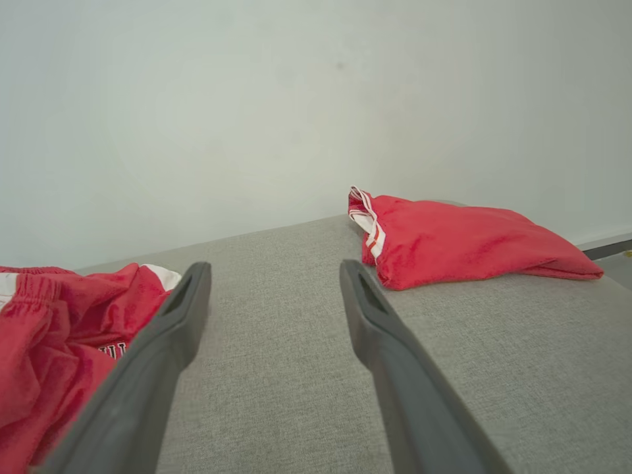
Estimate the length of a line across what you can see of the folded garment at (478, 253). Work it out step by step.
Actual size ~ 21.4 cm
Opposite edges: (363, 236), (603, 273)
Apparent size = sqrt((603 - 363)**2 + (273 - 236)**2) = 243 px
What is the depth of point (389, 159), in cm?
62.3
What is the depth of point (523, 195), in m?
0.688
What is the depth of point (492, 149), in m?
0.636
